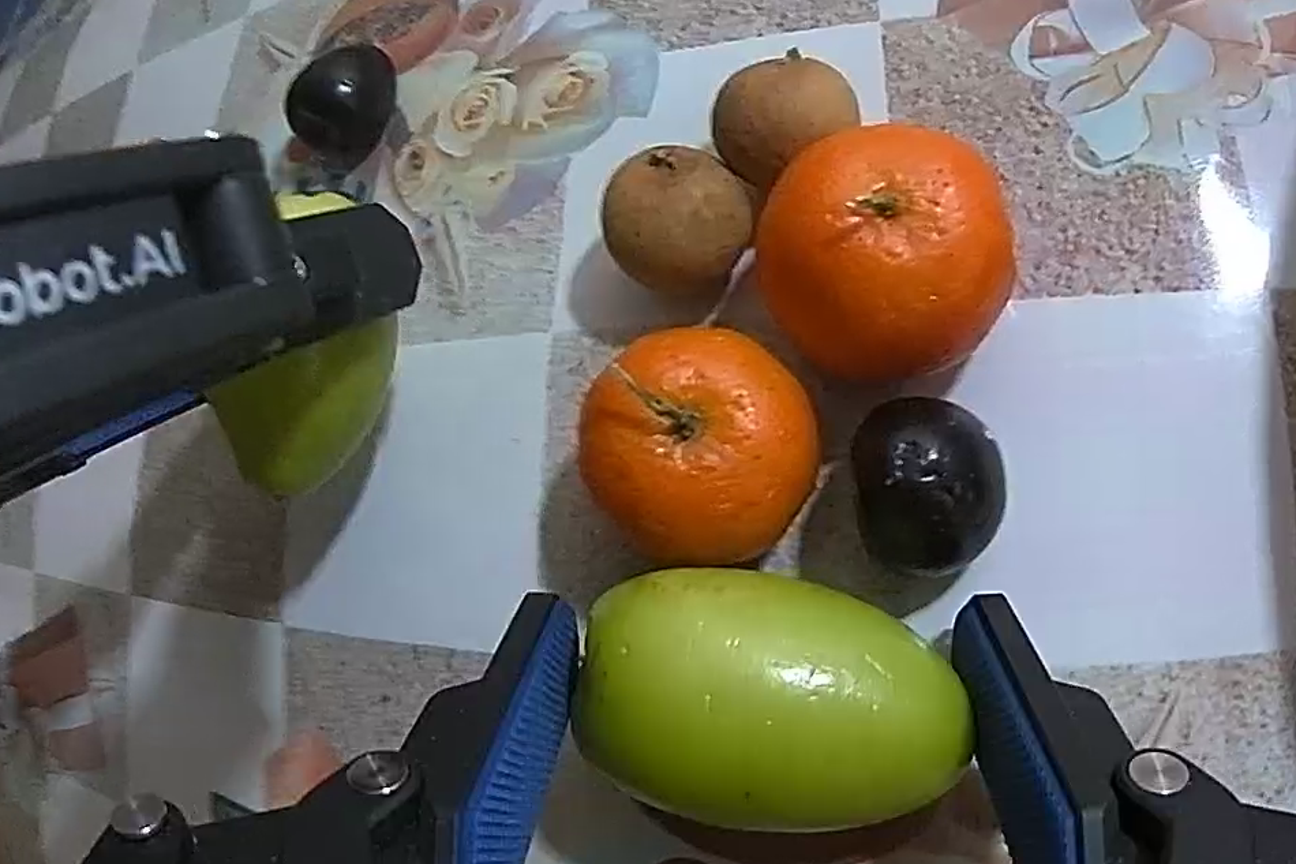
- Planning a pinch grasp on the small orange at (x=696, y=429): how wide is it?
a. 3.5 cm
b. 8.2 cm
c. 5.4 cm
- a
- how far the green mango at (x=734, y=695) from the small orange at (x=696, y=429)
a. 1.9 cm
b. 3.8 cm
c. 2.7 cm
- b
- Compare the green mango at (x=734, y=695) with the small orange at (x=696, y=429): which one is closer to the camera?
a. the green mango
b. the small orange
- a
